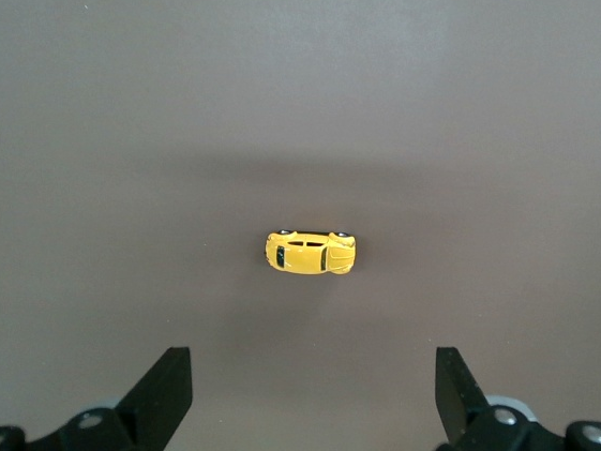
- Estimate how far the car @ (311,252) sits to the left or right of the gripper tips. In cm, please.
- 2.3 cm to the left
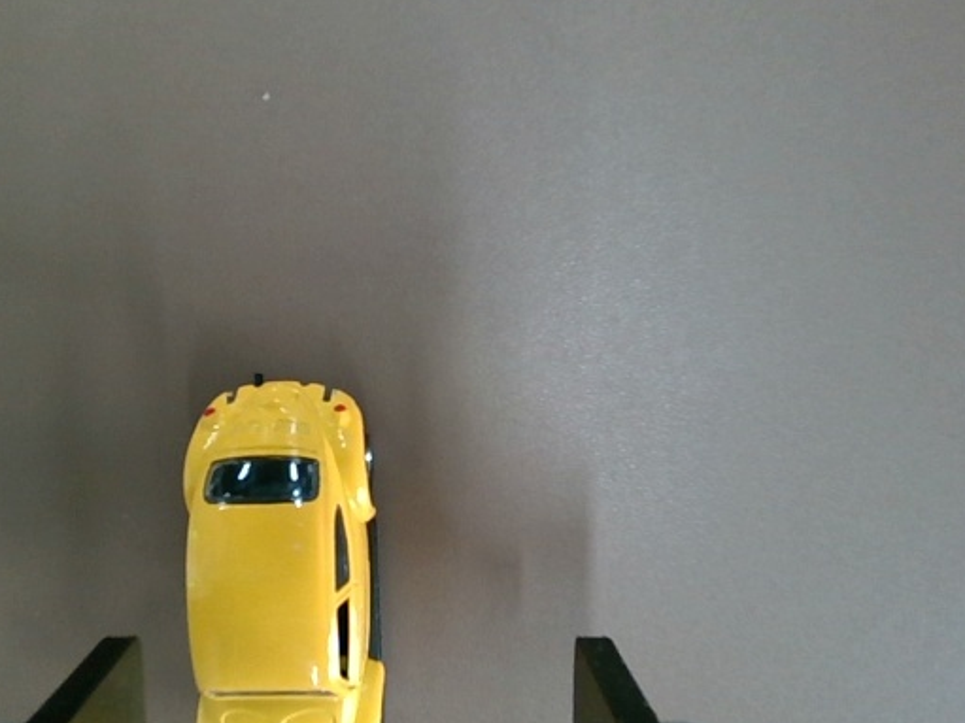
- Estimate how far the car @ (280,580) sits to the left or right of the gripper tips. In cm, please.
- 1.7 cm to the left
